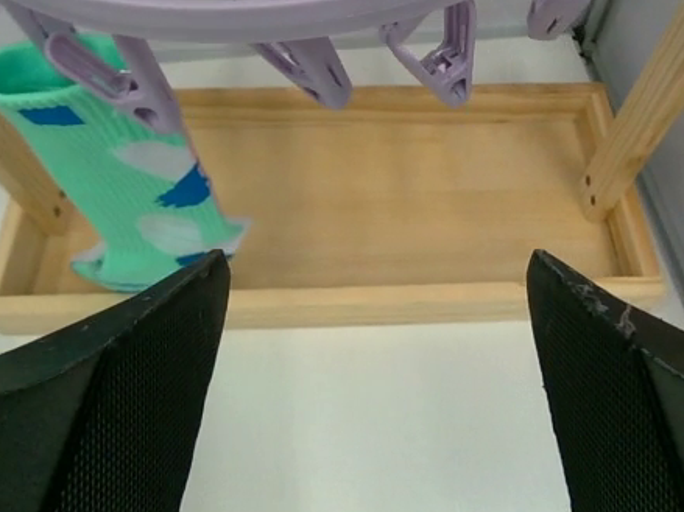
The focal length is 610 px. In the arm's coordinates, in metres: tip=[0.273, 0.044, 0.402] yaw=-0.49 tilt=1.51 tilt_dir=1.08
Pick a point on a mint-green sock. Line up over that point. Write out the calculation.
Mint-green sock: at (136, 182)
Going straight down, the gripper lands at: (381, 508)
Gap right in the picture ~ -0.127 m
Gap up in the picture ~ 0.113 m
Picture right, in the arm's axes = (cos(yaw), sin(yaw)) = (cos(-0.49), sin(-0.49)) = (0.882, -0.471)
Picture up, in the arm's axes = (-sin(yaw), cos(yaw)) = (0.471, 0.882)
Move = gap right * picture right + gap up * picture up = -0.127 * (0.882, -0.471) + 0.113 * (0.471, 0.882) = (-0.059, 0.159) m
Goal = tip + move = (0.273, 0.044) + (-0.059, 0.159) = (0.214, 0.203) m
Distance to move = sqrt((-0.059)**2 + 0.159**2) = 0.170 m
Lined up to begin with (within 0.02 m)? 0.170 >= 0.02, so no
